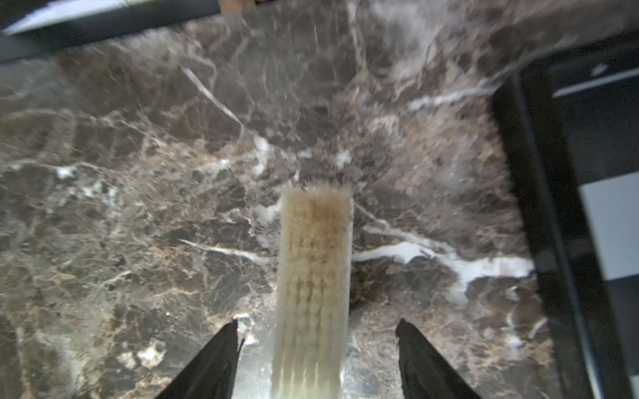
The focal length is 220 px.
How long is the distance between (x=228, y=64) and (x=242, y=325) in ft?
0.446

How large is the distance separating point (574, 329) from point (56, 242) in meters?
0.261

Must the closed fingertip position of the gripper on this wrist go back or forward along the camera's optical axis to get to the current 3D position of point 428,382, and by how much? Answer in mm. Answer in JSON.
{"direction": "back", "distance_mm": 28}

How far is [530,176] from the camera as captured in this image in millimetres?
94

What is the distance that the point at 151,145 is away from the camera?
129 millimetres

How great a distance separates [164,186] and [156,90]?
53 mm

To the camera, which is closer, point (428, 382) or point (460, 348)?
point (428, 382)

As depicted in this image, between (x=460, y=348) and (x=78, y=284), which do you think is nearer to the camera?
(x=460, y=348)

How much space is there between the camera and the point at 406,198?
0.115 meters

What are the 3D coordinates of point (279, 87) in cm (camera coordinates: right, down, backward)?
(-2.0, -6.0, -12.4)

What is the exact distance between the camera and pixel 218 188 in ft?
0.409

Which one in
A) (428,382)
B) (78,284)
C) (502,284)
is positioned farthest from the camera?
(78,284)

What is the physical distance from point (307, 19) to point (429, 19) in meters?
0.065

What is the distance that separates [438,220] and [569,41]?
10.3 centimetres

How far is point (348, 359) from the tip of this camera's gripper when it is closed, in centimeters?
3.4

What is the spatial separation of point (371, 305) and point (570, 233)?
0.084m

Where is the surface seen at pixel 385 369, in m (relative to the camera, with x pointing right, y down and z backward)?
(0.035, 0.078, -0.113)

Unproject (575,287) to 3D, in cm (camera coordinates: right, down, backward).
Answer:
(9.8, 2.9, -8.4)

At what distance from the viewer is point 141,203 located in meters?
0.129

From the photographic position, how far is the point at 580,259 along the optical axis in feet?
0.270

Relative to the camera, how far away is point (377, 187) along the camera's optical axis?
0.384 feet

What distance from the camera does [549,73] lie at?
8.6 cm

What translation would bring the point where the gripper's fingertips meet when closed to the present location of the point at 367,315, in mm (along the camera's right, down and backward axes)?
(26, 2, -20)

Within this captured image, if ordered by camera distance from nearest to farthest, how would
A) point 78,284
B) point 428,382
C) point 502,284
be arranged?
point 428,382 < point 502,284 < point 78,284

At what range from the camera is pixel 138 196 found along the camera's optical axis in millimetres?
129

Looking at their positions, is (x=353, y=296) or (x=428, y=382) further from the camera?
(x=353, y=296)

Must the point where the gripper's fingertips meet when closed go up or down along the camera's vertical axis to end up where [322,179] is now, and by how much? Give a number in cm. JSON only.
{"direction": "up", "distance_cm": 6.3}
